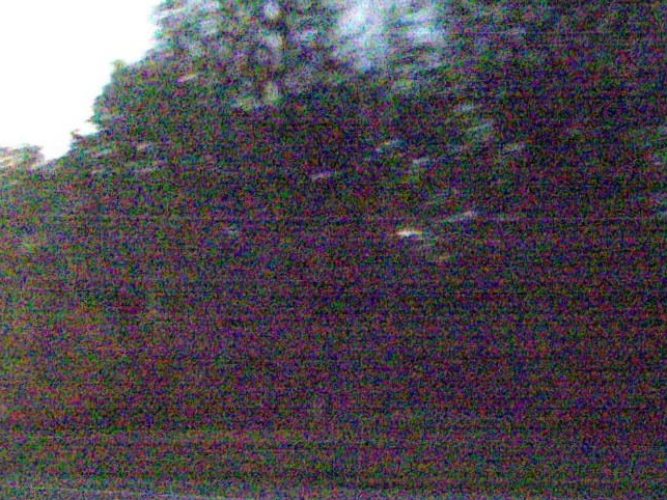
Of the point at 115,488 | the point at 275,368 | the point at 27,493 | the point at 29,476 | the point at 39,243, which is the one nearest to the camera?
the point at 27,493

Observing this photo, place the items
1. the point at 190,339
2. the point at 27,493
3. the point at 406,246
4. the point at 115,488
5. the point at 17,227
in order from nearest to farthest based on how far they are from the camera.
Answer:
the point at 27,493 → the point at 115,488 → the point at 406,246 → the point at 190,339 → the point at 17,227

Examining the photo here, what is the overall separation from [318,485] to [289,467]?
208 centimetres

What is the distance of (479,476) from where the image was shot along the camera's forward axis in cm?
1880

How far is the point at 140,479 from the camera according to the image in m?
21.4

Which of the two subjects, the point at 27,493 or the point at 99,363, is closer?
the point at 27,493

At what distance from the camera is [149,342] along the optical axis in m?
45.3

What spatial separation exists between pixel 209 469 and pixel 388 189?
1668cm

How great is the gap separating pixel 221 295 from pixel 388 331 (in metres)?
17.4

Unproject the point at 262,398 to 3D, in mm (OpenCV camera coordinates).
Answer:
(-3446, 7067, 50675)

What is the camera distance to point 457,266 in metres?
37.3

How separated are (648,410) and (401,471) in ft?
24.2

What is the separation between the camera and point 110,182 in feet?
212

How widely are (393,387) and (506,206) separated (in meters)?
8.01

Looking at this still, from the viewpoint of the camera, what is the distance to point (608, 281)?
2658cm

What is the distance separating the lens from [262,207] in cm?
4964

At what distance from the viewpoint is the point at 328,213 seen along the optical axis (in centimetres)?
4851

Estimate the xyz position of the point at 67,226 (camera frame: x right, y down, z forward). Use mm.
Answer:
(-14617, -1037, 60139)

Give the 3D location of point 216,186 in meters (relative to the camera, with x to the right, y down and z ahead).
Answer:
(-5.14, -2.68, 47.98)

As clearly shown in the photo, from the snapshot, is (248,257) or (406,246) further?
(248,257)

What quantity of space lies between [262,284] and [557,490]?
32155mm

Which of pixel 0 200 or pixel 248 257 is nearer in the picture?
pixel 248 257

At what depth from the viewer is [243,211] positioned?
4860cm
